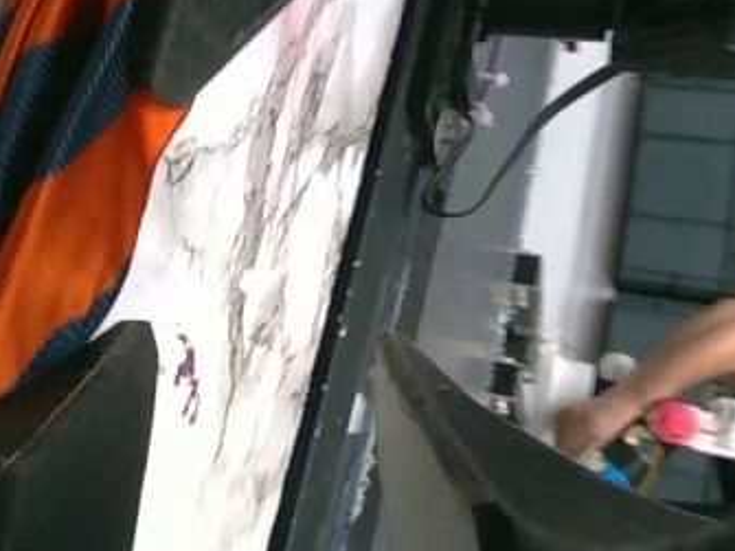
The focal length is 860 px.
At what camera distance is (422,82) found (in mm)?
350

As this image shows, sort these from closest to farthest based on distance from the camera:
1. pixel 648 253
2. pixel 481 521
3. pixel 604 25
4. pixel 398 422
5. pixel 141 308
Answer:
1. pixel 481 521
2. pixel 398 422
3. pixel 141 308
4. pixel 604 25
5. pixel 648 253

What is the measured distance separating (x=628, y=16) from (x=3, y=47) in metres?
0.315

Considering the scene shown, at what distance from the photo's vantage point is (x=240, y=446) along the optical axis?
0.228 m

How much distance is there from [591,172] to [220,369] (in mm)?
2350

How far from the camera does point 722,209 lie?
2.350 meters

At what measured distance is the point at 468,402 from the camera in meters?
0.109

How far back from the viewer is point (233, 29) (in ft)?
0.424

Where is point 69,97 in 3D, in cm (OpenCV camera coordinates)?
(-4.1, -2.4, 11.3)

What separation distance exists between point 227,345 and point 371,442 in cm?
17.2

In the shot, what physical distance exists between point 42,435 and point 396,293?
29.0 cm

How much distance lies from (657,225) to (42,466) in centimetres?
242.2

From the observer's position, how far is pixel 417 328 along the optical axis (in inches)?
17.17

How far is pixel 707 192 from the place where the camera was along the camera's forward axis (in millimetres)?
2366

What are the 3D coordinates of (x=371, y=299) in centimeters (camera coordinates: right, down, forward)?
(0.1, 1.0, 34.8)

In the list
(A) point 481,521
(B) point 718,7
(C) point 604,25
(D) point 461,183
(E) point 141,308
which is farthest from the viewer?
(D) point 461,183

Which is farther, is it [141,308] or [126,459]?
[141,308]

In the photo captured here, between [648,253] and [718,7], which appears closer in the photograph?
[718,7]

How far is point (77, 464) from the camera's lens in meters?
0.104

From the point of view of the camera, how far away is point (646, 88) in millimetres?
2466

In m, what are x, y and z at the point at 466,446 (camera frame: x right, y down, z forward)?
(0.010, 0.018, 0.094)

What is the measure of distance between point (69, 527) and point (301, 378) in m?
0.171
